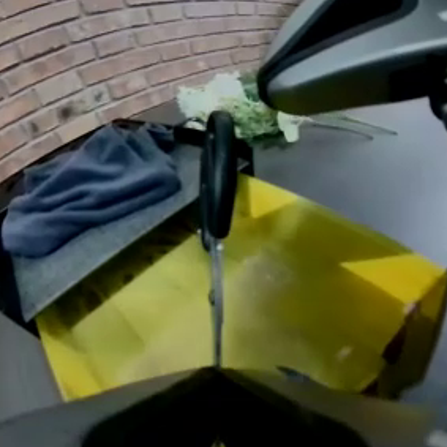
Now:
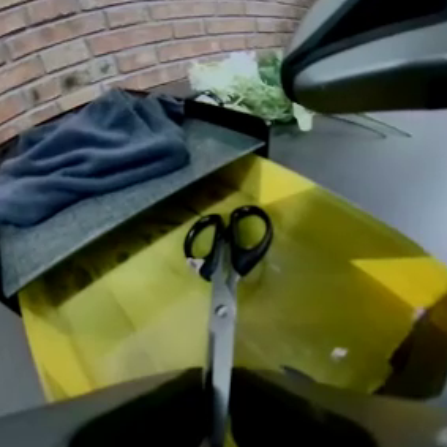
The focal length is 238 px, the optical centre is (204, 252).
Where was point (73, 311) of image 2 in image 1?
[86, 331]
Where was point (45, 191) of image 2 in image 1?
[53, 225]
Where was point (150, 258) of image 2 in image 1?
[153, 277]
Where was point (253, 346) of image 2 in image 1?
[251, 350]
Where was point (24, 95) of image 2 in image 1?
[23, 128]
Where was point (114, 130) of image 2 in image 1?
[111, 163]
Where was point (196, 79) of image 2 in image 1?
[184, 104]
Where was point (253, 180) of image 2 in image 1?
[242, 197]
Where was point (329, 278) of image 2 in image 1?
[320, 282]
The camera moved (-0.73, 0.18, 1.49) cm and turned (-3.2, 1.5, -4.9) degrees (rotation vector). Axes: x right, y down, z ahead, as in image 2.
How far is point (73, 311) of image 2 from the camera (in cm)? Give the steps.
Match in image 1: (86, 331)
Lens distortion: too large to triangulate
Depth ≈ 15.5 cm
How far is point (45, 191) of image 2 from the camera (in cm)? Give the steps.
Match in image 1: (53, 225)
Lens distortion: too large to triangulate
Depth ≈ 12.8 cm
